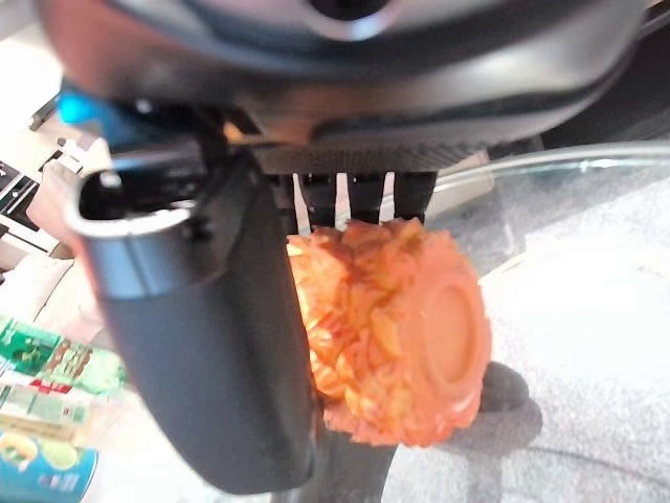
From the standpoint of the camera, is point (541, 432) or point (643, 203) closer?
point (541, 432)

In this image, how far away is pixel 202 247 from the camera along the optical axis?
0.149 ft

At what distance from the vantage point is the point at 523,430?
0.490 ft

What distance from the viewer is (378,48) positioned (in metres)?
0.041

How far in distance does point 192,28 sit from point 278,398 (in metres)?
0.059

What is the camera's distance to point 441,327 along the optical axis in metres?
0.106

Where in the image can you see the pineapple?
[393, 326]

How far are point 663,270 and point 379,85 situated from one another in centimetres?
18.1

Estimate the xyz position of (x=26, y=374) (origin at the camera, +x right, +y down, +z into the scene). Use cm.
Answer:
(-34.6, 12.6, 35.7)

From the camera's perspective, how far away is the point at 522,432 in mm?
149

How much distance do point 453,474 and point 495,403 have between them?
41 mm

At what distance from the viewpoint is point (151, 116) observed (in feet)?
0.150

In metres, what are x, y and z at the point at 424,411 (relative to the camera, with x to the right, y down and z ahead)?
(0.028, 0.045, 0.095)

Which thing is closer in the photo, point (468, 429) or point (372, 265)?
point (372, 265)

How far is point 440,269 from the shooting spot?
0.109 m

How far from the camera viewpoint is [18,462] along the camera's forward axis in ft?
1.003

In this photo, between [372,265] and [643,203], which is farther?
[643,203]

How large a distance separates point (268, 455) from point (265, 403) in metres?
0.014
